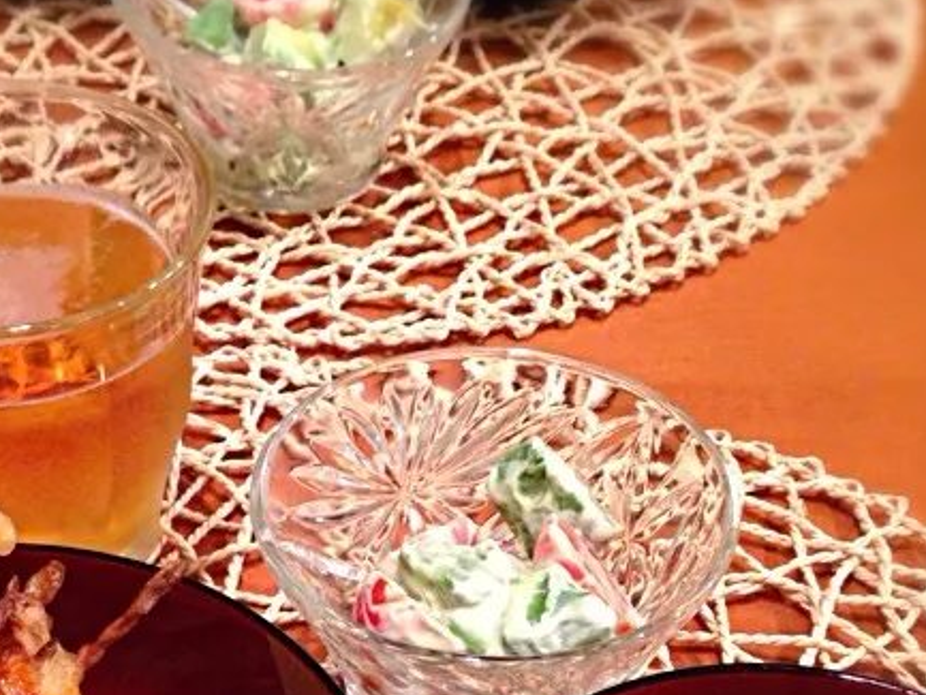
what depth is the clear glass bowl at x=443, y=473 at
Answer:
19.8 inches from the camera.
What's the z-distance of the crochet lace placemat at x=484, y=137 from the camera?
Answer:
Looks like 24.4 inches.
